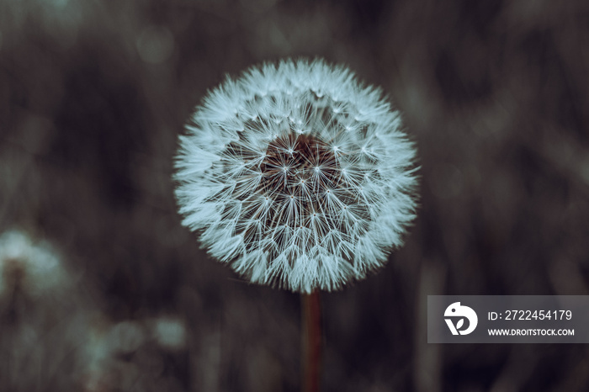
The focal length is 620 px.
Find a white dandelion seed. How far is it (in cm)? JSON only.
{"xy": [298, 176], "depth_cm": 10.9}
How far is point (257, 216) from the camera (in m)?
0.112
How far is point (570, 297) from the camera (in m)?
0.145
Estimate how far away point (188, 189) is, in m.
0.116
